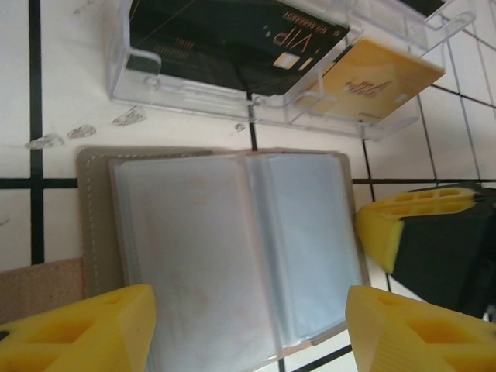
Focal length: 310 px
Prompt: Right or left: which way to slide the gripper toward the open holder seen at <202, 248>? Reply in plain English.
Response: From what I can see, left.

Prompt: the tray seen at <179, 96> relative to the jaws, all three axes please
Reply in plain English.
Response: 3.4 cm to the left, 4.6 cm up and 8.2 cm forward to get there.

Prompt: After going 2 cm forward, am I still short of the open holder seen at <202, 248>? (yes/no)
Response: Yes

